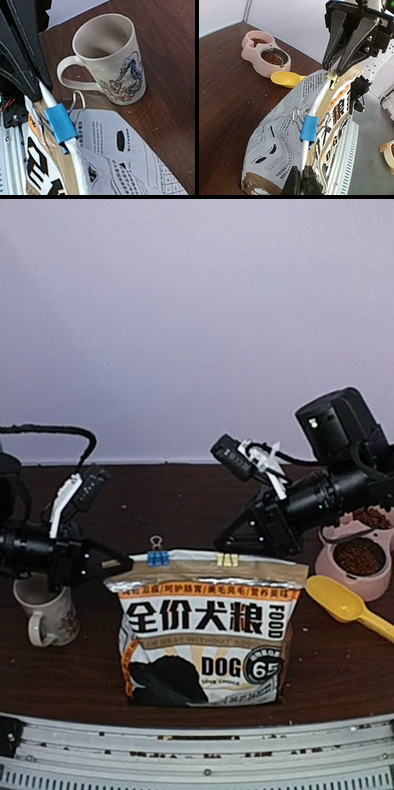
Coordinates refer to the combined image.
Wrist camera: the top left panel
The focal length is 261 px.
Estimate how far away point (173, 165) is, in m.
0.38
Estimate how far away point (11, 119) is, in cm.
52.2
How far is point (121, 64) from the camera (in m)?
0.35
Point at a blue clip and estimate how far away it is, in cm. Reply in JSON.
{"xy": [60, 123], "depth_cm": 14.4}
